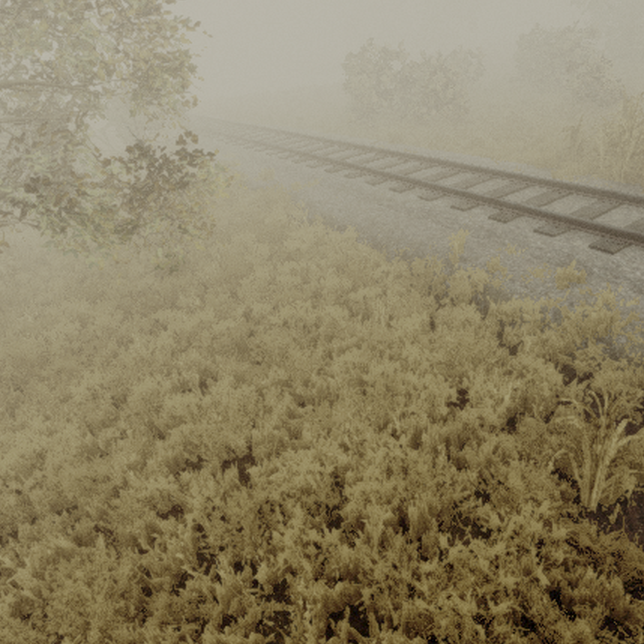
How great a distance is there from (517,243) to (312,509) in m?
5.68

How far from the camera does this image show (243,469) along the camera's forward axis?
18.4 feet

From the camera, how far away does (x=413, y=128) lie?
1735cm

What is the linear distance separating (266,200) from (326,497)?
9.32 m

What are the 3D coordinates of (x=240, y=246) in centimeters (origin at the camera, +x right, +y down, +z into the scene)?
(-171, -166, 1036)

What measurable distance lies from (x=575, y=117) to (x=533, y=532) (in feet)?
57.3

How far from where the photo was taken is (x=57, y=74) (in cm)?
795

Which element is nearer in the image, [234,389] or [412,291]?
[234,389]

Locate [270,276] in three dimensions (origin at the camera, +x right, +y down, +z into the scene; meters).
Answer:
(-0.92, -0.88, 8.97)

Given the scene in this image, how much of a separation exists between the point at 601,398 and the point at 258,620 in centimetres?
432

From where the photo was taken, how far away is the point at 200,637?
13.3ft

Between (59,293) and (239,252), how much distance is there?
11.7ft

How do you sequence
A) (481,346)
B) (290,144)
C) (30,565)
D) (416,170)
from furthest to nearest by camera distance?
(290,144) > (416,170) > (481,346) > (30,565)

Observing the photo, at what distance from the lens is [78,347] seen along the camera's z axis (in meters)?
8.13

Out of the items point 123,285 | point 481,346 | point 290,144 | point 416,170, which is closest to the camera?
point 481,346

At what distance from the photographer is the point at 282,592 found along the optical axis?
14.3 ft

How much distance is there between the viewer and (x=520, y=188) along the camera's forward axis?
32.6 ft

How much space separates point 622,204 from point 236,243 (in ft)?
25.0

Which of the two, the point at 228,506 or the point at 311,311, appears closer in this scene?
the point at 228,506

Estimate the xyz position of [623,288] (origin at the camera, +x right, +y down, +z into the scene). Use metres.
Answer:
(4.23, -0.48, 6.44)

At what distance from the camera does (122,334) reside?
7983mm

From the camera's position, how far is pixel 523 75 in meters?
24.2

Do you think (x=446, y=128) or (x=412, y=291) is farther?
(x=446, y=128)
